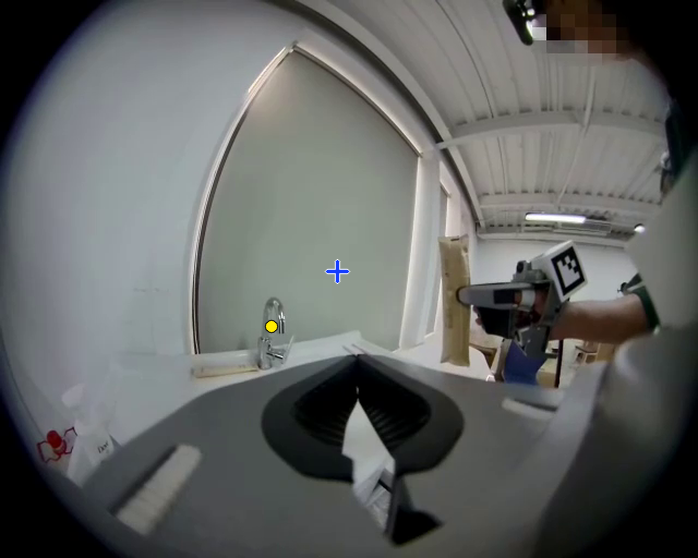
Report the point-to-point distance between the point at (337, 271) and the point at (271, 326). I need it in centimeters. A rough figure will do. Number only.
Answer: 51
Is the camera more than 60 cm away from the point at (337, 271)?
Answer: yes
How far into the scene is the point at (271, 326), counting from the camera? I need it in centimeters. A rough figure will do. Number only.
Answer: 48
